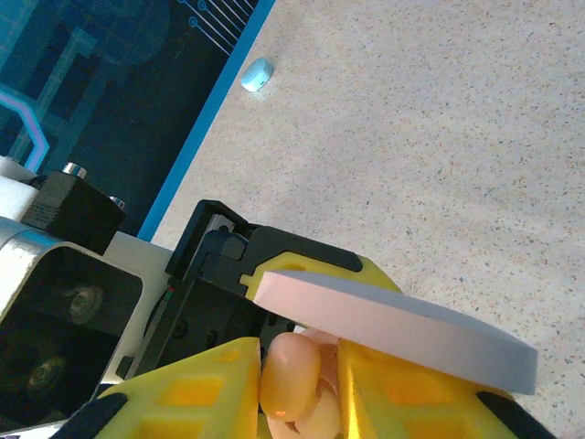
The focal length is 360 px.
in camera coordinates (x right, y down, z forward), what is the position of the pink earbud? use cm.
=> (-0.1, 3.5, 8.2)
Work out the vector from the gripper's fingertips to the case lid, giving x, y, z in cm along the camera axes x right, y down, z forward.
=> (1.5, -1.7, -3.3)
